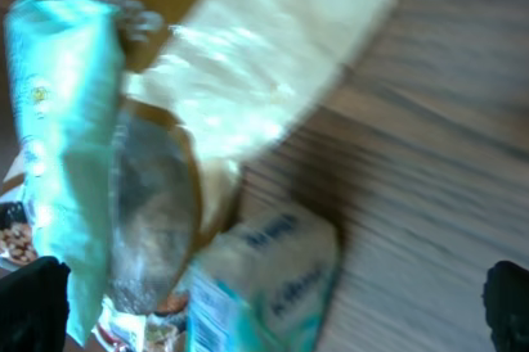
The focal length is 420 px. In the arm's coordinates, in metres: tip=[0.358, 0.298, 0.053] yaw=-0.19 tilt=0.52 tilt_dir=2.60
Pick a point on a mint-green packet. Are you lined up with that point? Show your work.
Mint-green packet: pixel (66, 59)
Going straight down, the gripper lands at: (369, 190)
Offset right in the picture ≈ -0.068 m
Offset up in the picture ≈ 0.047 m
Picture right, in the arm's axes = (cos(yaw), sin(yaw)) = (cos(-0.19), sin(-0.19)) = (0.982, -0.189)
Picture up, in the arm's axes = (-sin(yaw), cos(yaw)) = (0.189, 0.982)
Move = offset right × picture right + offset up × picture up = -0.068 × (0.982, -0.189) + 0.047 × (0.189, 0.982) = (-0.058, 0.059) m
Goal = tip + move = (0.358, 0.298) + (-0.058, 0.059) = (0.300, 0.357) m
Distance to move = √((-0.058)² + 0.059²) = 0.083 m
Lined up (within 0.02 m)? 0.083 ≥ 0.02, so no
